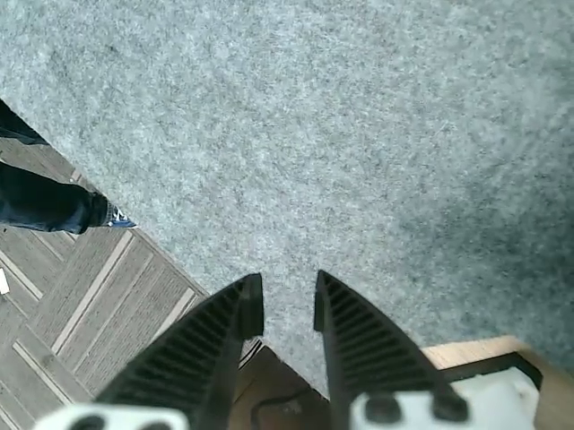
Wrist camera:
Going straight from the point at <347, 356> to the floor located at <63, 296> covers 52.3 inches.
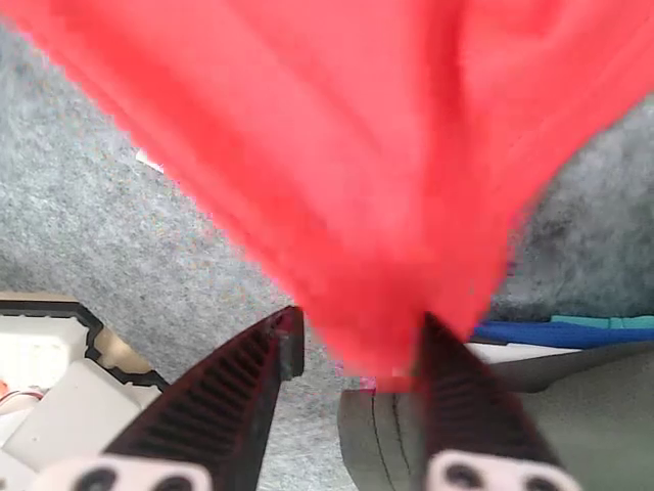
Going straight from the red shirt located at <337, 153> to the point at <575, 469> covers 4.6 inches.
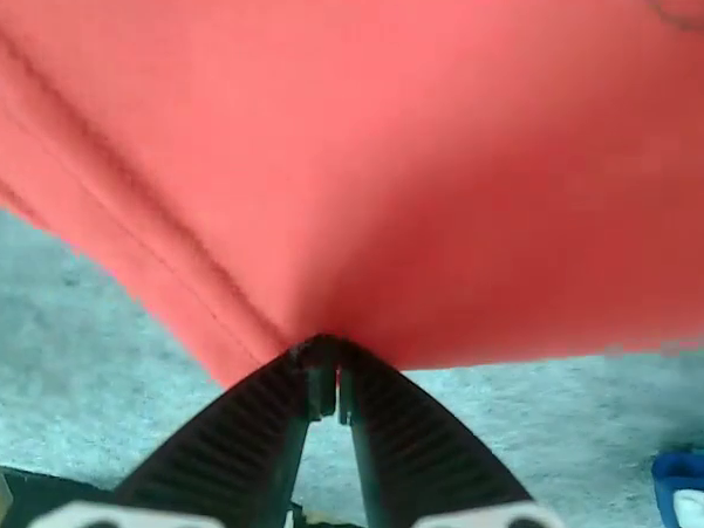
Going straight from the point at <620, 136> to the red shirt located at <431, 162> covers 1.4 inches.
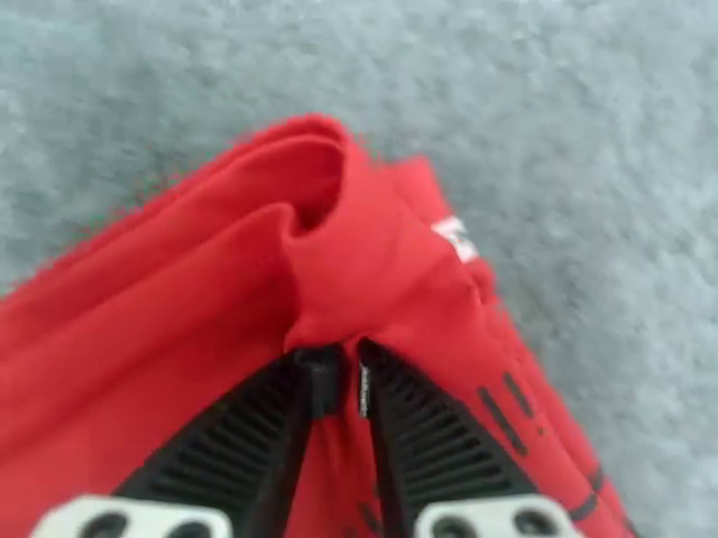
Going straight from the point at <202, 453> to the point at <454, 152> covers 3.7 inches.
